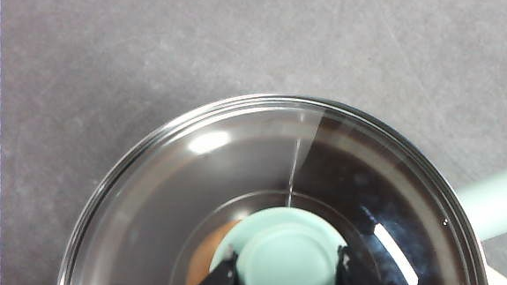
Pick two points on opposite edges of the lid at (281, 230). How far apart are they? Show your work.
Actual span ~ 15.6 cm
Edge pixels: (72, 236), (469, 226)
Span in the image = sqrt((469 - 72)**2 + (236 - 226)**2) = 397 px
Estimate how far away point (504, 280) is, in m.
0.25
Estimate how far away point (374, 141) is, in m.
0.18
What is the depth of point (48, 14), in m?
0.37
